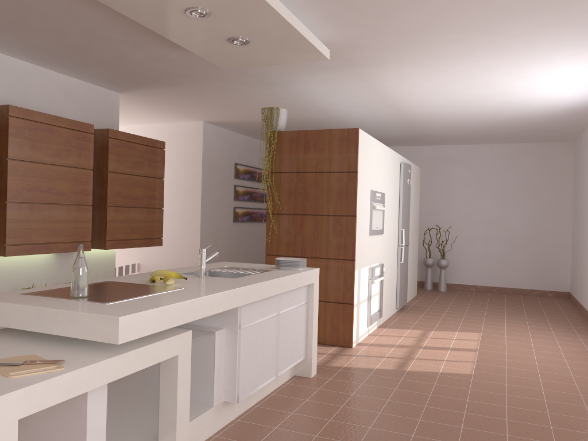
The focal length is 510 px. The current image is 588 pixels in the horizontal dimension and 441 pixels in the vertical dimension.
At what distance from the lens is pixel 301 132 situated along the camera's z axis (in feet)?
15.8

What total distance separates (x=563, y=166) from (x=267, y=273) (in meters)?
6.67

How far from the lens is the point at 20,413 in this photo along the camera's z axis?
1513 mm

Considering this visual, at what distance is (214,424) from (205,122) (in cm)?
526

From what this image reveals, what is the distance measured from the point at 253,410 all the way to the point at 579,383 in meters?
2.46

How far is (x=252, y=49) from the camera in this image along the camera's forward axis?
3.62 m

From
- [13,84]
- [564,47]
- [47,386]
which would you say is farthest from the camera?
[13,84]

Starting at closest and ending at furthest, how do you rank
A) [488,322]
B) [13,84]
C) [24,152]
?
1. [24,152]
2. [13,84]
3. [488,322]

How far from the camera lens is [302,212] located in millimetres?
4811

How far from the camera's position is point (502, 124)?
22.4 feet

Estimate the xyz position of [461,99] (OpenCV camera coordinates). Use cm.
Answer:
(181, -131, 551)

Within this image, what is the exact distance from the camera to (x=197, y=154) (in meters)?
7.28

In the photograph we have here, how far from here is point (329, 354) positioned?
4387 millimetres

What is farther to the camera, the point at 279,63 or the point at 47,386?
the point at 279,63

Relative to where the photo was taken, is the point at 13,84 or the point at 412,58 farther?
the point at 13,84

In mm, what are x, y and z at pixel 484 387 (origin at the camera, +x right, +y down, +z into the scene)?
(1359, 1191, 3635)

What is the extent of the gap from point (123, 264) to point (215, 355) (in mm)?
5497

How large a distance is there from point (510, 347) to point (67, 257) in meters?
4.38

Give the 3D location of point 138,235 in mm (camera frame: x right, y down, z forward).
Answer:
(-1675, 163, 5470)

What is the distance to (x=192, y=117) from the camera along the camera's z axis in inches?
274

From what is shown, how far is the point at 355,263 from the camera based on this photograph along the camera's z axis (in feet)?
15.3

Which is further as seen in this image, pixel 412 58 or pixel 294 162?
pixel 294 162

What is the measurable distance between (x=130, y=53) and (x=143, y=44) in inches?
11.3
